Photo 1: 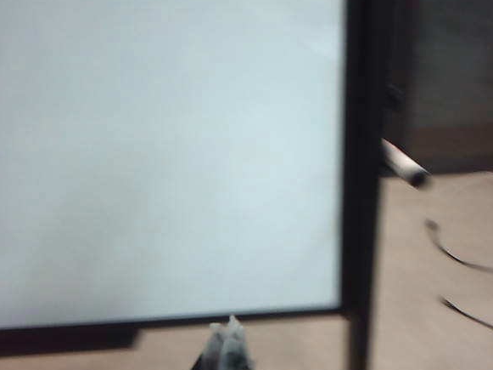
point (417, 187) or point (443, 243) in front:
point (417, 187)
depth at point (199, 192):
35.2 centimetres
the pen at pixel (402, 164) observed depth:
29.9 centimetres
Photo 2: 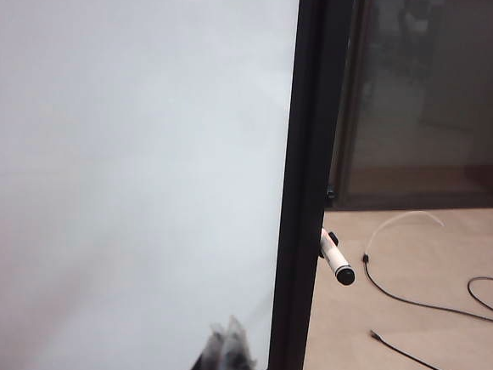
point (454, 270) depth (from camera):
169.6 centimetres
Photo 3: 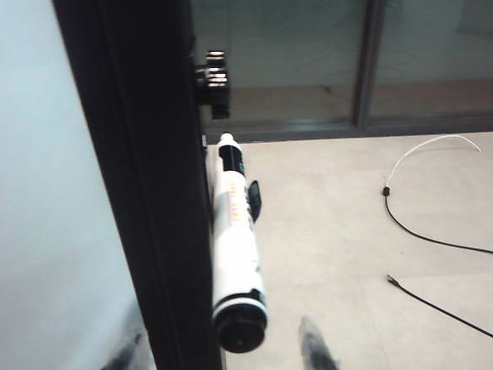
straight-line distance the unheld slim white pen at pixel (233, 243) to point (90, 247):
7.0 centimetres
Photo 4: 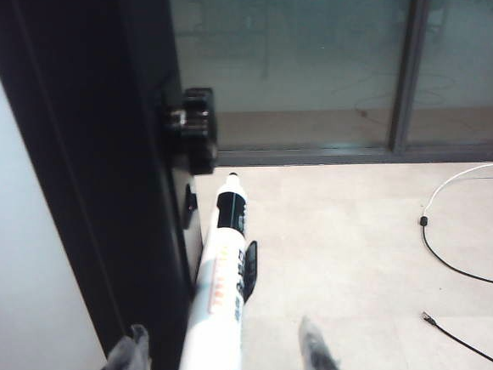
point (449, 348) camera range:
99.6 centimetres
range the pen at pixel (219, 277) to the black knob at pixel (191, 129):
4.7 centimetres
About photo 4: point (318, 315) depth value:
110.8 centimetres
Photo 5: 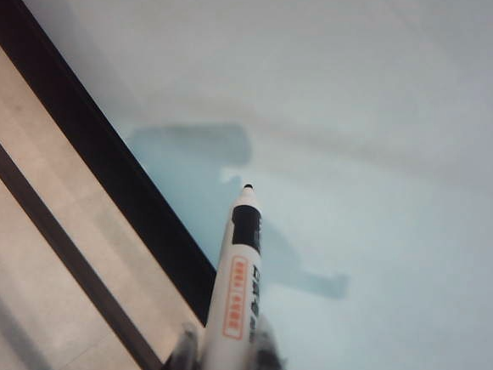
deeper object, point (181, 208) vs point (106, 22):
point (181, 208)
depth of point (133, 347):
64.0 centimetres
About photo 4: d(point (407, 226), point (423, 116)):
57.9 centimetres
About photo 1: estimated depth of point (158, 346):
120.3 centimetres
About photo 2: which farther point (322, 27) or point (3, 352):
point (3, 352)
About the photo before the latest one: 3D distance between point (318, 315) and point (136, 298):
108.2 centimetres
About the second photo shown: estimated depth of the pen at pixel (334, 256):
33.3 centimetres
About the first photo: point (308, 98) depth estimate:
31.3 centimetres
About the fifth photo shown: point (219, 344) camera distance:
10.0 centimetres
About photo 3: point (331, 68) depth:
172.6 centimetres
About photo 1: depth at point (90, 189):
35.1 centimetres
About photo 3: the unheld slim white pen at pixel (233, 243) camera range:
12.8 centimetres
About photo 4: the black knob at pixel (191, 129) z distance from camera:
9.3 centimetres
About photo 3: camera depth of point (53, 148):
13.6 centimetres
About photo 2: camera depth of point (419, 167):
210.6 centimetres
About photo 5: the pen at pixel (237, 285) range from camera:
11.9 centimetres
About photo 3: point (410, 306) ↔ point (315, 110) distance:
104.2 centimetres
